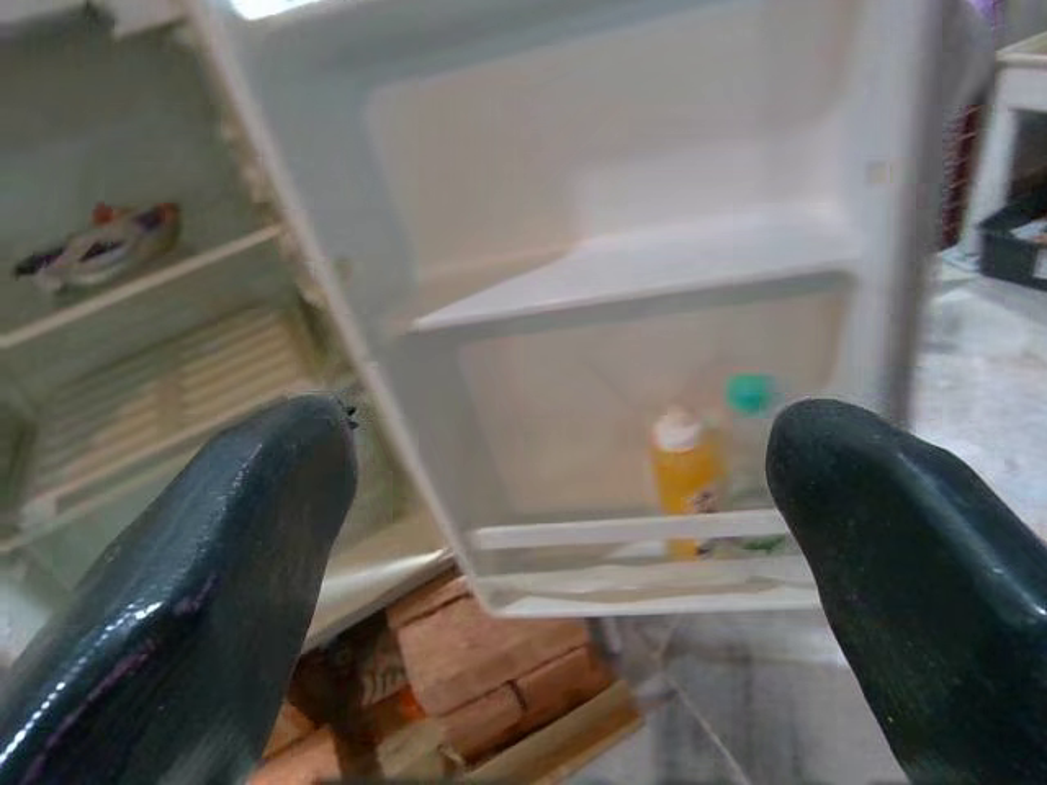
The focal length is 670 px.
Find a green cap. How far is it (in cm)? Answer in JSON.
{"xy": [750, 391], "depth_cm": 51.2}
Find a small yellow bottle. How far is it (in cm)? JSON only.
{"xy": [684, 450], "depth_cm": 53.9}
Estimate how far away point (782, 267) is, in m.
0.413
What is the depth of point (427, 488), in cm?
55.9
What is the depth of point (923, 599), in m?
0.069
